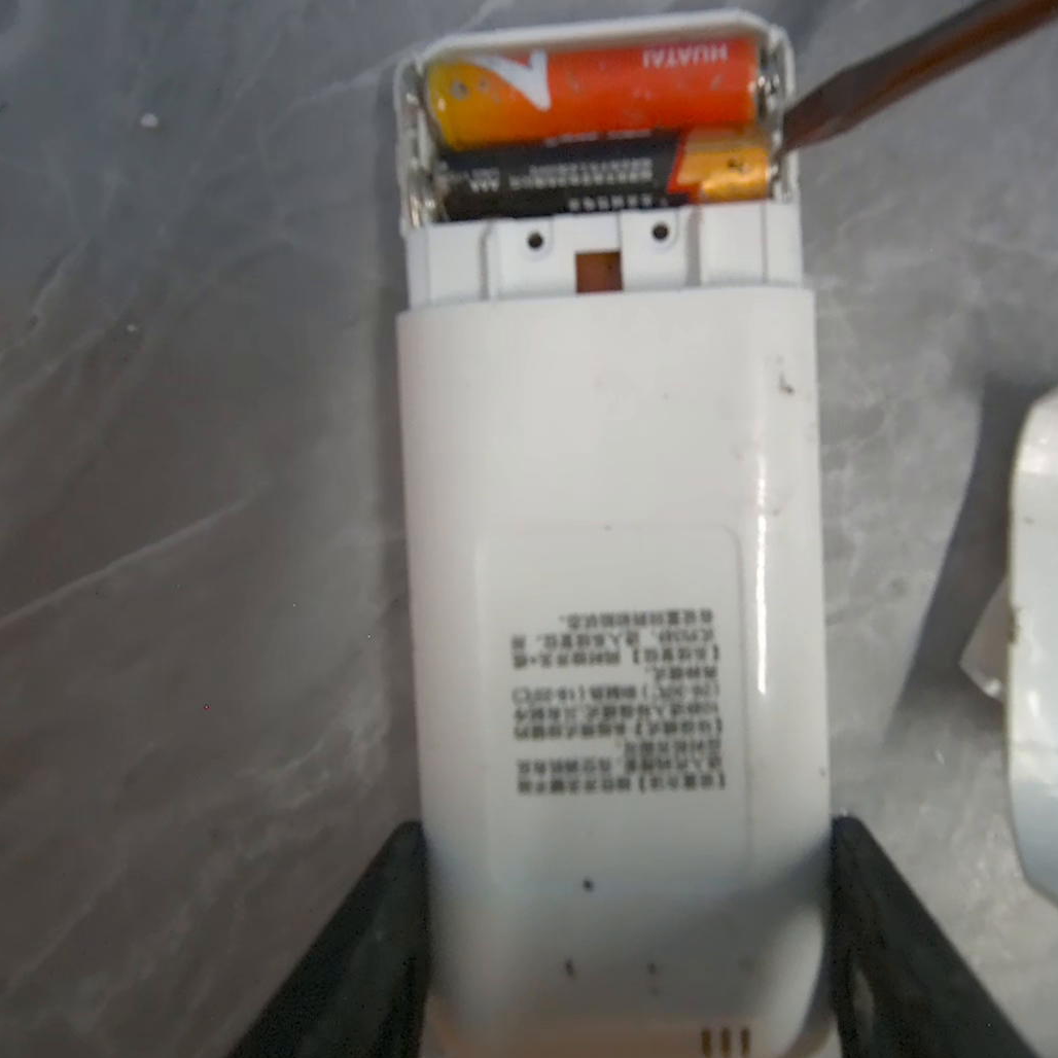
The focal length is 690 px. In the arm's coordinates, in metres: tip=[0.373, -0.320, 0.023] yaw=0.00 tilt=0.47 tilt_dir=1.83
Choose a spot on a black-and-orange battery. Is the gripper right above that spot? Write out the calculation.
Black-and-orange battery: pixel (672, 166)
Spot straight below the gripper: (625, 865)
Error right in the picture ≈ 0.007 m
Error up in the picture ≈ 0.086 m
Picture right, in the arm's axes = (cos(yaw), sin(yaw)) = (cos(0.00), sin(0.00)) = (1.000, 0.000)
Picture up, in the arm's axes = (-sin(yaw), cos(yaw)) = (0.000, 1.000)
Move = error right × picture right + error up × picture up = 0.007 × (1.000, 0.000) + 0.086 × (0.000, 1.000) = (0.007, 0.086) m
Target = tip + move = (0.373, -0.320) + (0.007, 0.086) = (0.380, -0.234) m
Length of the move = √(0.007² + 0.086²) = 0.086 m
Lined up (within 0.02 m)? 0.086 ≥ 0.02, so no
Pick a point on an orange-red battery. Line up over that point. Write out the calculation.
Orange-red battery: pixel (666, 84)
Spot straight below the gripper: (625, 865)
Error right in the picture ≈ 0.006 m
Error up in the picture ≈ 0.096 m
Picture right, in the arm's axes = (cos(yaw), sin(yaw)) = (cos(0.00), sin(0.00)) = (1.000, 0.000)
Picture up, in the arm's axes = (-sin(yaw), cos(yaw)) = (0.000, 1.000)
Move = error right × picture right + error up × picture up = 0.006 × (1.000, 0.000) + 0.096 × (0.000, 1.000) = (0.006, 0.096) m
Target = tip + move = (0.373, -0.320) + (0.006, 0.096) = (0.379, -0.224) m
Length of the move = √(0.006² + 0.096²) = 0.096 m
Lined up to begin with (within 0.02 m)? 0.096 ≥ 0.02, so no
